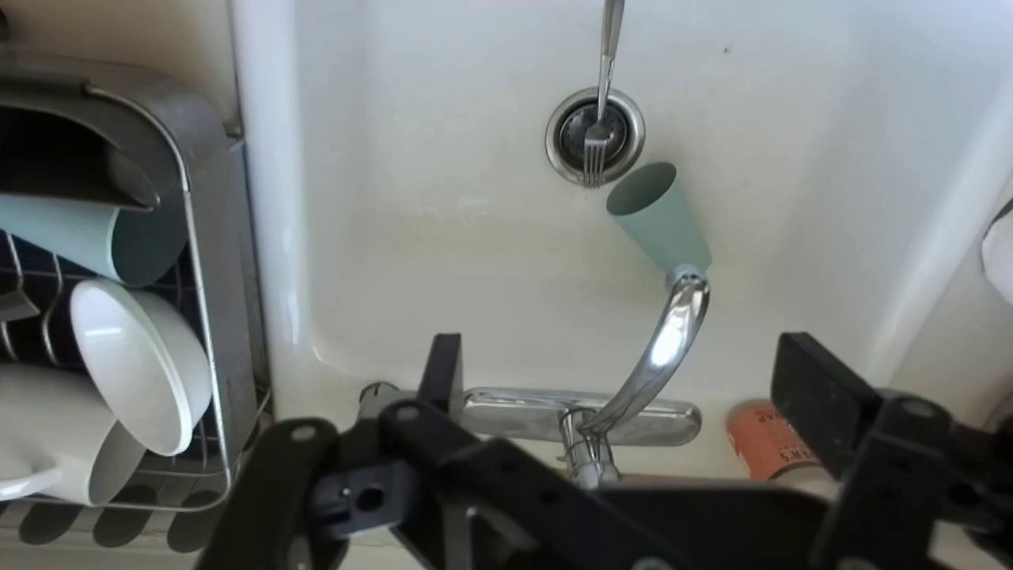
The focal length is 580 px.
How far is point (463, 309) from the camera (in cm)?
75.9
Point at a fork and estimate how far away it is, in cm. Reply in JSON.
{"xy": [596, 137], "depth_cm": 65.9}
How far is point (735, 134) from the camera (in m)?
0.654
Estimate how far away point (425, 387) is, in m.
0.128
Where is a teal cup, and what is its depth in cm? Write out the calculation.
Location: (645, 204)
Edges: (630, 236), (692, 211)
Size in pixels = sqrt((692 - 630)^2 + (236 - 211)^2) = 67 px
Physical size ≈ 7.2 cm
Distance = focal length * physical size / size in pixels = 580 * 7.2 / 67 = 62.3 cm
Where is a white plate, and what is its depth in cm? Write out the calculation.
Location: (128, 313)
Edges: (97, 279), (191, 435)
Size in pixels = sqrt((191 - 97)^2 + (435 - 279)^2) = 182 px
Physical size ≈ 11.7 cm
Distance = focal length * physical size / size in pixels = 580 * 11.7 / 182 = 37.3 cm
